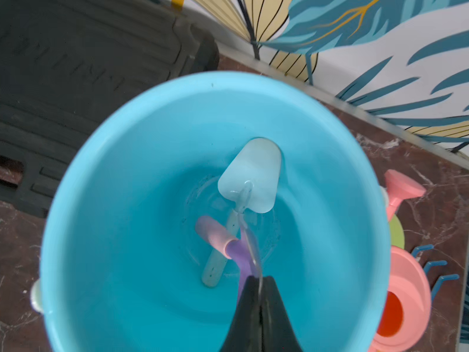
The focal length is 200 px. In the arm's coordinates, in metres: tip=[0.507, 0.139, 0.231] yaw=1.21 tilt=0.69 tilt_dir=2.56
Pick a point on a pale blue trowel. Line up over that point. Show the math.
Pale blue trowel: pixel (249, 176)
Where the gripper would land: (260, 286)
Offset right in the image: about 0.010 m (as if seen from straight overhead; perspective puts the point's pixel left of the landing spot)
Offset up in the image: about 0.073 m
Image right, in the arm's axes = (cos(yaw), sin(yaw)) = (cos(1.21), sin(1.21)) = (0.353, 0.936)
Image up, in the arm's axes = (-sin(yaw), cos(yaw)) = (-0.936, 0.353)
Move = offset right * image right + offset up * image up = 0.010 * (0.353, 0.936) + 0.073 * (-0.936, 0.353) = (-0.065, 0.035) m
Goal = tip + move = (0.507, 0.139) + (-0.065, 0.035) = (0.442, 0.174) m
Distance to move = sqrt((-0.065)^2 + 0.035^2) = 0.074 m
Lined up to begin with (within 0.02 m)? 0.074 >= 0.02, so no
